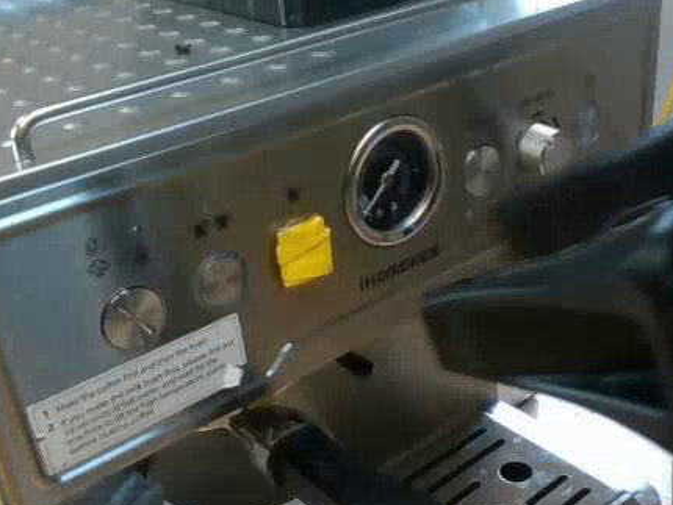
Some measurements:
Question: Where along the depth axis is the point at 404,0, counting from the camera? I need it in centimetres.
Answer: The depth is 39.3 centimetres.

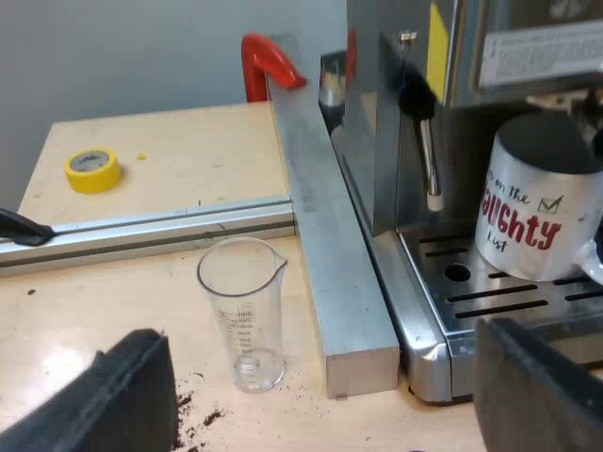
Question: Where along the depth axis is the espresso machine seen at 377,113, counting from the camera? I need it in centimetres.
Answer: The depth is 40.6 centimetres.

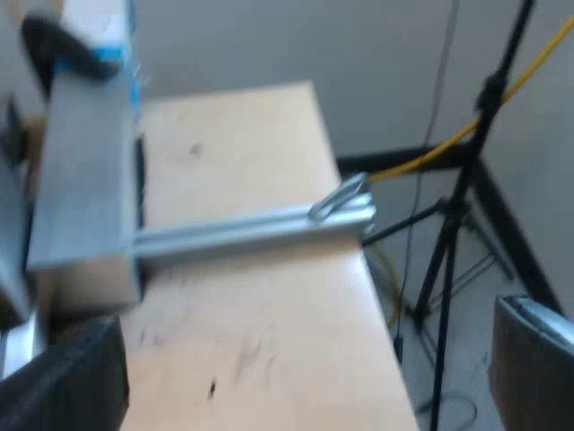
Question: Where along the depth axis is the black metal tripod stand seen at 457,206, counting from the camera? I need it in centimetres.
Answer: The depth is 104.7 centimetres.

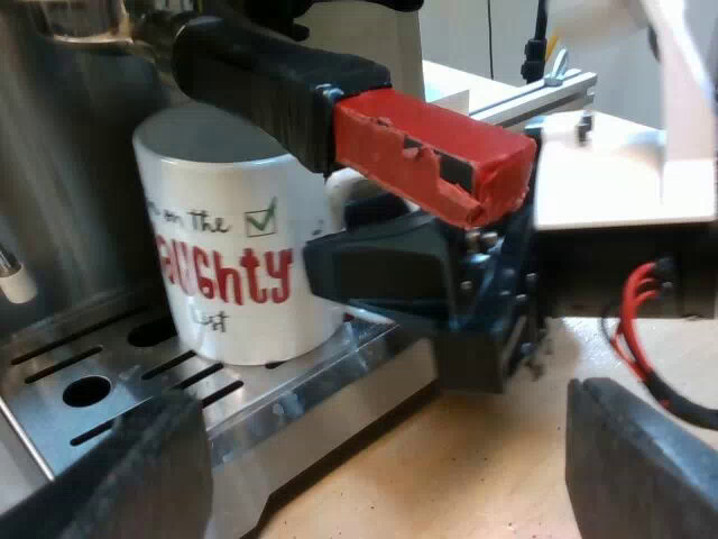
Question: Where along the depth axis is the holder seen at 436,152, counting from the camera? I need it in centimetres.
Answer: The depth is 14.2 centimetres.

